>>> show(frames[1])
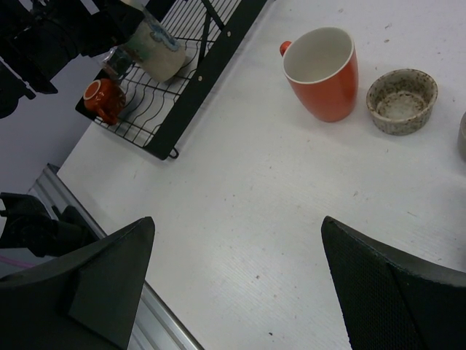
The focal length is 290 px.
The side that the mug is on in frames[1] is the left.
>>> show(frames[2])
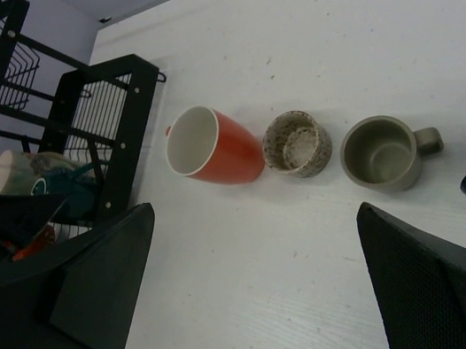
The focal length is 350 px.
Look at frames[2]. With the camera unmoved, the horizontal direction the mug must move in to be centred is left.
